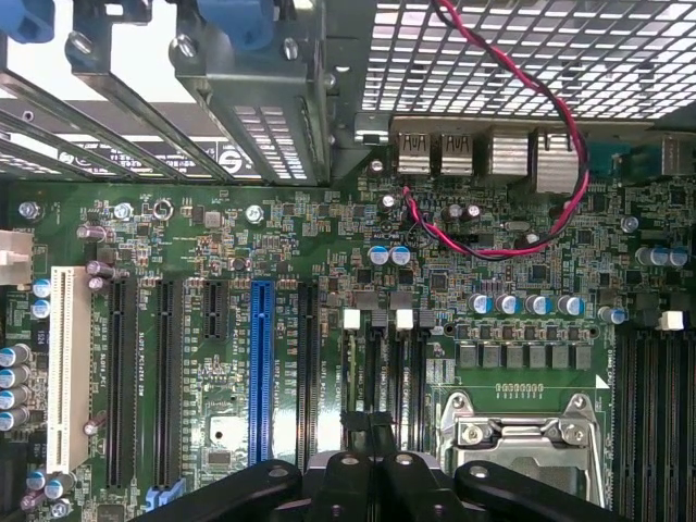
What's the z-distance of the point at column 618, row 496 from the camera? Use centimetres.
19.3 cm
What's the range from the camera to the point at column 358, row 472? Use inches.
4.0 in
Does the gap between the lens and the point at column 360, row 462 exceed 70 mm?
Yes
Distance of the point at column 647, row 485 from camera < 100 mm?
No
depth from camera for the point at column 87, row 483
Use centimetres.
18.9 cm
